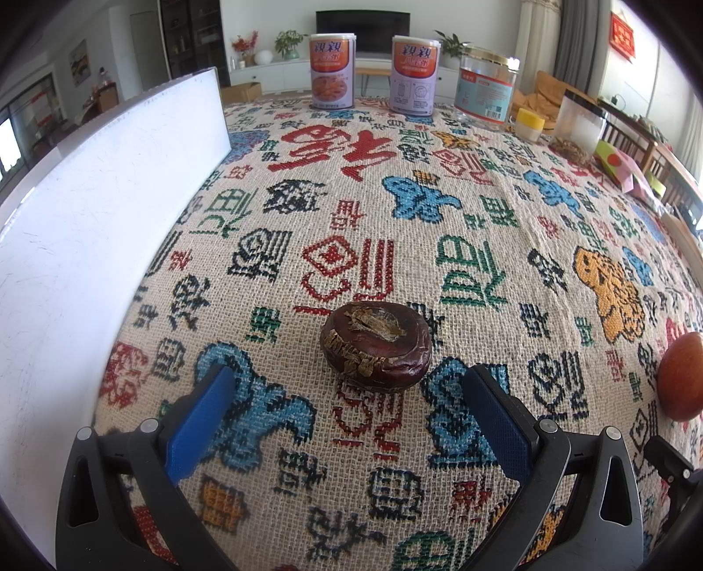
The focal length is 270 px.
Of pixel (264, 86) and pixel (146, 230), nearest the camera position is pixel (146, 230).
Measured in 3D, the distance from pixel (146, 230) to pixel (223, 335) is 4in.
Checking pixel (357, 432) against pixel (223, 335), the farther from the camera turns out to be pixel (223, 335).
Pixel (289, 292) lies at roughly 5in from the camera.
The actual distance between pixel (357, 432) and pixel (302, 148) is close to 10in.
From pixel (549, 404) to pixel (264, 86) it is 118in.
